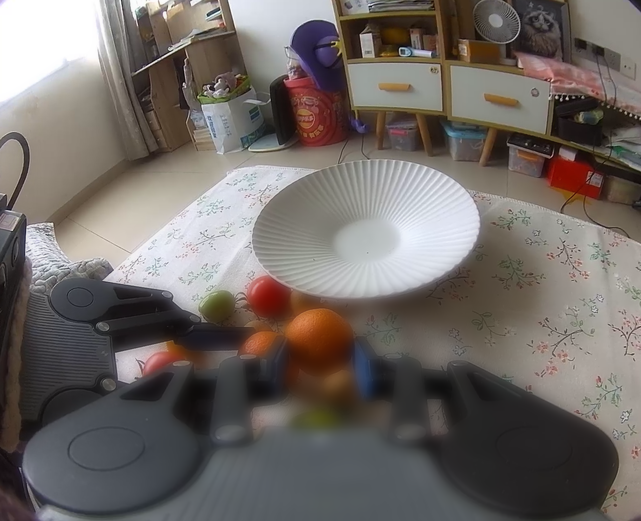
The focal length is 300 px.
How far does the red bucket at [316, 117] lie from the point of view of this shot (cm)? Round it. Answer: About 128 centimeters.
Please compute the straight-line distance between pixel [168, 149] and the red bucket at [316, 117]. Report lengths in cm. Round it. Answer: About 128 centimeters.
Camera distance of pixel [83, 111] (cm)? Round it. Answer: About 149 centimeters.
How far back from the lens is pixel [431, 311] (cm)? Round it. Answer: About 23 centimeters.
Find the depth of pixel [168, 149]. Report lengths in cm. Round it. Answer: About 193 centimeters.
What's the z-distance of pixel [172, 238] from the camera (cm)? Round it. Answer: About 39 centimeters.
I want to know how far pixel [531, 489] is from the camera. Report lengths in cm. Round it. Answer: About 3 centimeters.
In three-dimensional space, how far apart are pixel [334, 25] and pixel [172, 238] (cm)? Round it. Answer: About 124 centimeters.
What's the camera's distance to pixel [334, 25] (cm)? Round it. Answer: About 105 centimeters.
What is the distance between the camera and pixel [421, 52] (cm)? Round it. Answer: About 86 centimeters.
